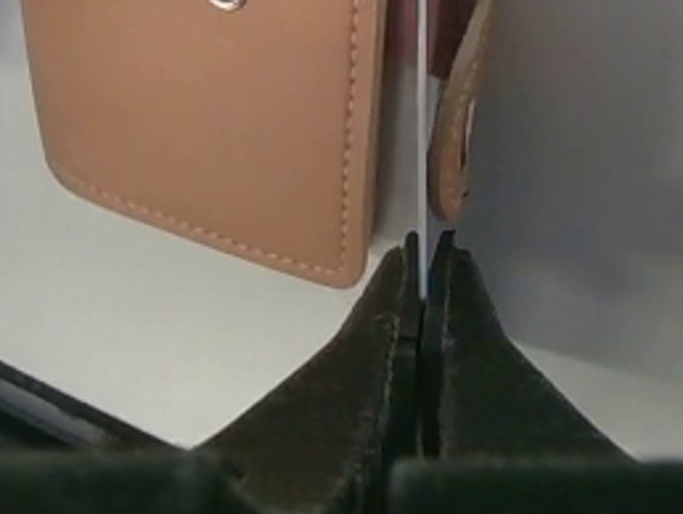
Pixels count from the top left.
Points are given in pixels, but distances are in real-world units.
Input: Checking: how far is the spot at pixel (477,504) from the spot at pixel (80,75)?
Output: About 16.7 cm.
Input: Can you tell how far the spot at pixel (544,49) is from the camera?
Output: About 14.9 cm.
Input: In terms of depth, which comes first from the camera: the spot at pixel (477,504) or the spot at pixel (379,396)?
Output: The spot at pixel (477,504).
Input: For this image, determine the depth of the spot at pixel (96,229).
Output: About 24.5 cm.
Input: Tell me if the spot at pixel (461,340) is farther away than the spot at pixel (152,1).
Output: No.
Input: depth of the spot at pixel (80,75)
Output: About 18.9 cm.
